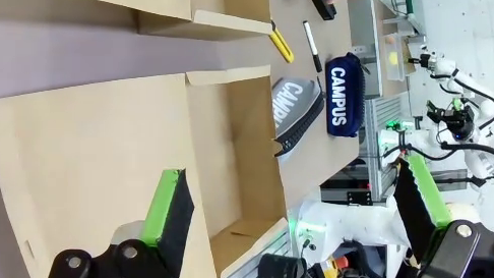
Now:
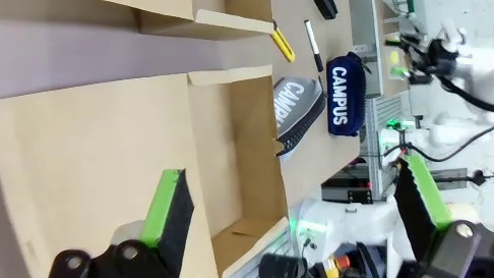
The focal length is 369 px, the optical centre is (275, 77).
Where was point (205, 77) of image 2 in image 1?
[204, 78]
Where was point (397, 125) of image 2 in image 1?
[397, 126]
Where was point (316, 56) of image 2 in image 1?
[315, 57]
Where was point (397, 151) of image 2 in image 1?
[397, 152]
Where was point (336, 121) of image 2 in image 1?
[335, 122]
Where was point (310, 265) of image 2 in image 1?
[309, 265]
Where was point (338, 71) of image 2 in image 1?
[337, 72]
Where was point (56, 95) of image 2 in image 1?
[55, 95]
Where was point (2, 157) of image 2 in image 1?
[1, 156]
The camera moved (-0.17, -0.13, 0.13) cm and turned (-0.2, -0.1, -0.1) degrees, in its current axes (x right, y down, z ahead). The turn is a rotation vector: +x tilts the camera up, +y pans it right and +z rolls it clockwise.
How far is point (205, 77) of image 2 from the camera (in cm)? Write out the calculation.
In image 1: (204, 78)
Lens distortion: small
With the camera's turn undone = (204, 78) rotated by (0.2, 0.1, 0.1) degrees = (205, 77)
Disparity in x = 205 - 205 = 0 px, too small to triangulate
Depth by eye ~ 39.0 cm
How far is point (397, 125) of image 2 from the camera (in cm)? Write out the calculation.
In image 1: (397, 126)
Lens distortion: too large to triangulate
Depth by eye ~ 224.6 cm
